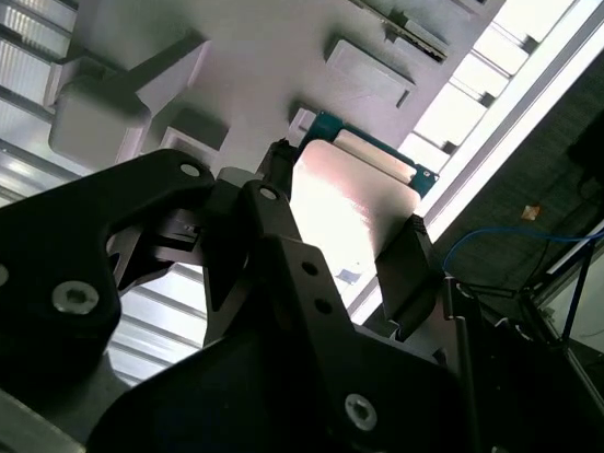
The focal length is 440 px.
1. Can you tell if the cpu near (351, 199) is more than 10 inches away from the camera? Answer yes or no.
No.
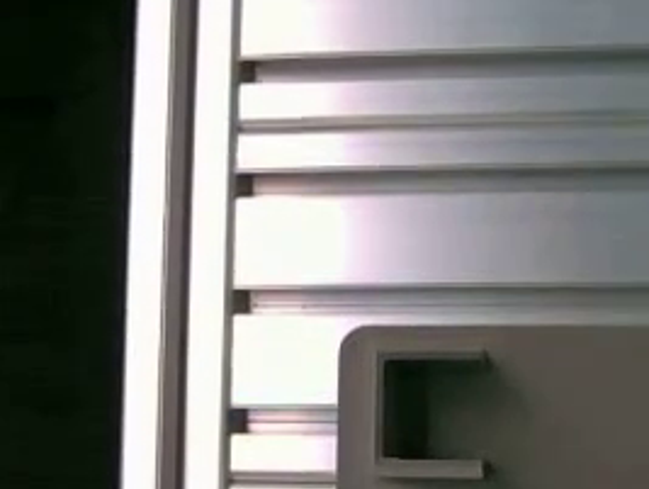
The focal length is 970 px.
2. Can you tell if the point at (190, 13) is more than 6 inches away from the camera? Answer yes or no.
Yes.
